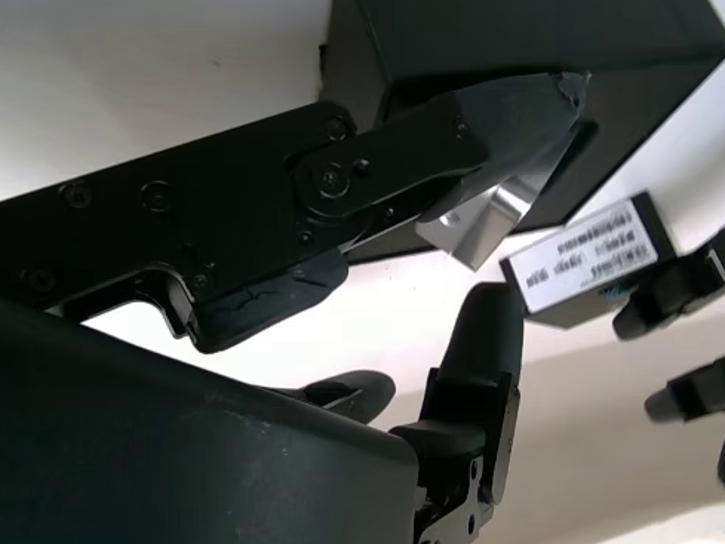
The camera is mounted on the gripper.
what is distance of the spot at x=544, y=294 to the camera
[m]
0.34
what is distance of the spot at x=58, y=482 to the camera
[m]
0.05
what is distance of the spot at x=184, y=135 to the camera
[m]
0.18
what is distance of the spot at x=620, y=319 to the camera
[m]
0.36
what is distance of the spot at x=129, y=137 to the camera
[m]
0.17
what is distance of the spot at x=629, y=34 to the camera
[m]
0.13
